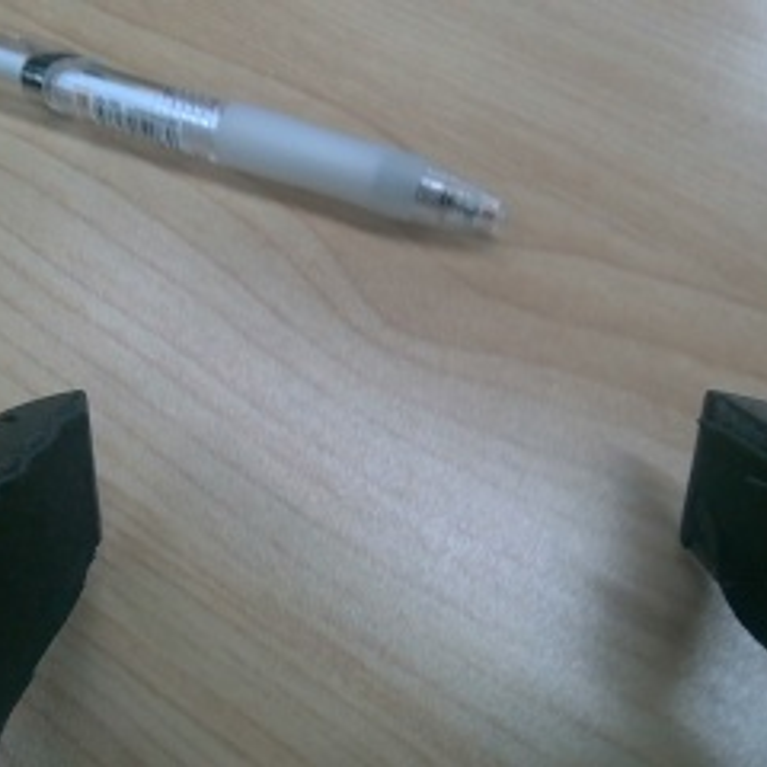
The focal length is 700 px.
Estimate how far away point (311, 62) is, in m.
0.147
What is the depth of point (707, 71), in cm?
14.3
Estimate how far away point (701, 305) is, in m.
0.119
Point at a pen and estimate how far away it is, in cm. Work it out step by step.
Location: (164, 113)
Opposite edges: (156, 146), (174, 92)
Apparent size = sqrt((174 - 156)^2 + (146 - 92)^2) = 57 px
True size ≈ 1.1 cm
Depth = focal length * true size / apparent size = 700 * 1.1 / 57 = 13.5 cm
